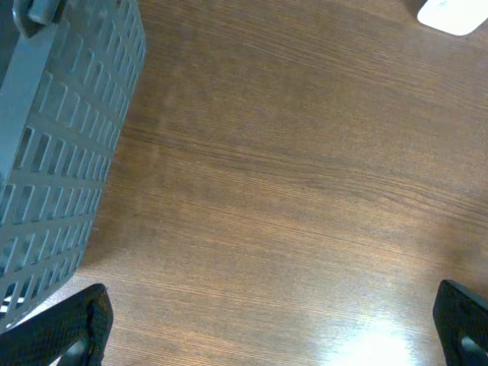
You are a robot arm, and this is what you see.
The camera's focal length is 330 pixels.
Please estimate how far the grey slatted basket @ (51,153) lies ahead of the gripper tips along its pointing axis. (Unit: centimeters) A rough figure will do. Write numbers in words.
Sixteen centimetres.
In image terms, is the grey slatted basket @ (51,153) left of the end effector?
Yep.
